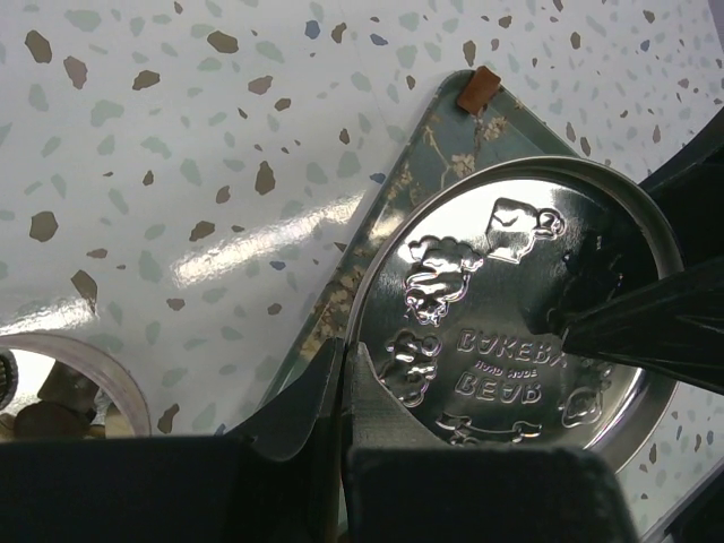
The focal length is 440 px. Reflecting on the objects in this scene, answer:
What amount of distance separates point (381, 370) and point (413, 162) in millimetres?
246

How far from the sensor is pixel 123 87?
28.8 cm

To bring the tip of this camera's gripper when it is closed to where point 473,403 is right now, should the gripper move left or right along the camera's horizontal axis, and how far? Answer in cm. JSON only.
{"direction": "right", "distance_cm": 4.8}

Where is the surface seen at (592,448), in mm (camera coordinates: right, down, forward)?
(93, 73, 183)

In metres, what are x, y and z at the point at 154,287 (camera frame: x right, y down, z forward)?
(-0.141, 0.008, 0.287)

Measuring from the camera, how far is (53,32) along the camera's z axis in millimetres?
275

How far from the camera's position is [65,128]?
274 mm

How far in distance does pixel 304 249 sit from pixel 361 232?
4.6 cm

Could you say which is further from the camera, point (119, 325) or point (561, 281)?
point (119, 325)

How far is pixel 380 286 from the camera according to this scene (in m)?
0.149

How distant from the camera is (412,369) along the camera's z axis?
15.9 centimetres

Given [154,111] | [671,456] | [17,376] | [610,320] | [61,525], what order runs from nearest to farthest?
[61,525]
[610,320]
[17,376]
[154,111]
[671,456]

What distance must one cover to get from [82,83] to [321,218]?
0.581 ft

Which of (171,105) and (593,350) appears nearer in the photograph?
(593,350)

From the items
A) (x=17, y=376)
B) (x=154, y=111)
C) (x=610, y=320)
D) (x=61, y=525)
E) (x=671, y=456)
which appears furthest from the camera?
(x=671, y=456)

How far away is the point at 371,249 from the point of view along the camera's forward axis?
1.125 feet

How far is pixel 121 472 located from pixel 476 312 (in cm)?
14.2

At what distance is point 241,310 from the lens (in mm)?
308

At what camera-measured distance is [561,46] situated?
0.446 metres

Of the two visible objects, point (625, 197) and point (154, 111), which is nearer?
point (625, 197)

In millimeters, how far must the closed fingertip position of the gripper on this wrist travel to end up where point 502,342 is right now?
61

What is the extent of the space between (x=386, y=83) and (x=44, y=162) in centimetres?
25.1

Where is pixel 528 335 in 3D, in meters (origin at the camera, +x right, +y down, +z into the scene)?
(0.061, 0.023, 0.168)

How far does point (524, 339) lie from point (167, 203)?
242 mm

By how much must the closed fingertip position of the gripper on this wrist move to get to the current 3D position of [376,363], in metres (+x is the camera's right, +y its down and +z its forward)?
(0.011, 0.006, 0.006)

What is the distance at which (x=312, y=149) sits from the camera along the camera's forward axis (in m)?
0.335

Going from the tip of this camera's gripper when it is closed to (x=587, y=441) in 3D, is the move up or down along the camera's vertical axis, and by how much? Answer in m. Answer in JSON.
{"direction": "down", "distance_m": 0.046}
